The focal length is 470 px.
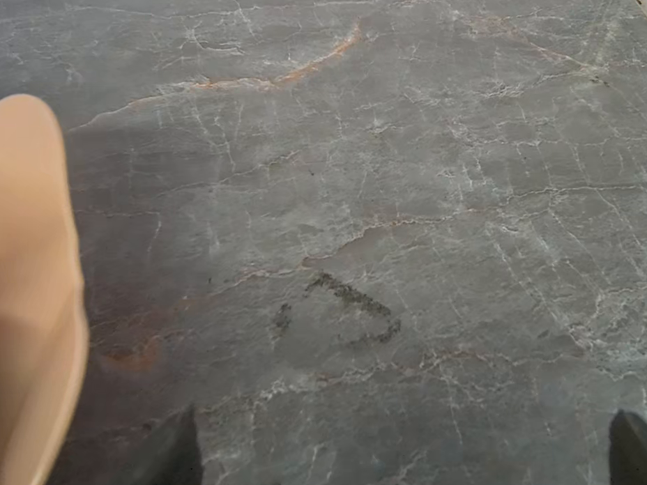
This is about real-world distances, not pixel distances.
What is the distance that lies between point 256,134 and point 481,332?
0.15 m

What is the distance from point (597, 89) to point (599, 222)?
99 mm

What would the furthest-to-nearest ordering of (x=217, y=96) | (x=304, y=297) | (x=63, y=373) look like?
(x=217, y=96) → (x=304, y=297) → (x=63, y=373)

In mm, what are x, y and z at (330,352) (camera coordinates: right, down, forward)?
(4, 38, 188)

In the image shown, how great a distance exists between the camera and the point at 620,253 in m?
0.20

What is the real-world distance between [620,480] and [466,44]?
0.858 ft

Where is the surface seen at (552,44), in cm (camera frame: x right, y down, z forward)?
(15.5, -12.5, 28.2)

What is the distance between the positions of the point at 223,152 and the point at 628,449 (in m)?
0.21

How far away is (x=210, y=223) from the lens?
225 mm

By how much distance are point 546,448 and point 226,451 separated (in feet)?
0.36

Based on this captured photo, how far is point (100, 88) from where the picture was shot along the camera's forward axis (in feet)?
0.92

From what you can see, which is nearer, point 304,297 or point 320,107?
point 304,297

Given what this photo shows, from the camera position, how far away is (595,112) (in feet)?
0.81

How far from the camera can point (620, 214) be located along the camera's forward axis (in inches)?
8.21

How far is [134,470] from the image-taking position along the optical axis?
86 mm

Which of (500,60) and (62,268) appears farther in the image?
(500,60)

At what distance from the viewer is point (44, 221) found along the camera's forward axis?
0.17 metres

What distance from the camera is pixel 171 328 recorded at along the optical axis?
0.20m

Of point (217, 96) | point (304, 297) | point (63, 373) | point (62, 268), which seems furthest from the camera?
point (217, 96)

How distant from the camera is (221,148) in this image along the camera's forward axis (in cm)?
25.0

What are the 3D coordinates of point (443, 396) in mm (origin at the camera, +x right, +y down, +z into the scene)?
(45, 52, 175)

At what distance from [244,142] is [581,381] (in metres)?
0.19

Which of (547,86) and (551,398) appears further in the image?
(547,86)
